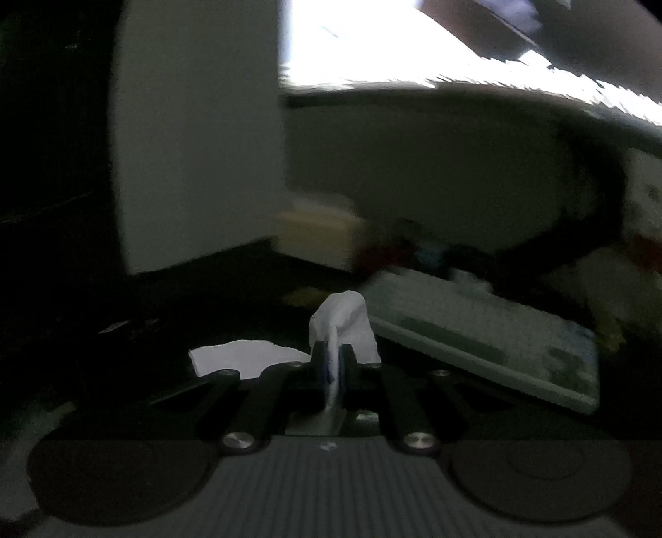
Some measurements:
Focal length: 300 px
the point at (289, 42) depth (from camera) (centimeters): 33.3
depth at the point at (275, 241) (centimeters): 54.1
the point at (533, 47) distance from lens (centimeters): 18.8
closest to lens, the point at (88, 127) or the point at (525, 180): point at (525, 180)
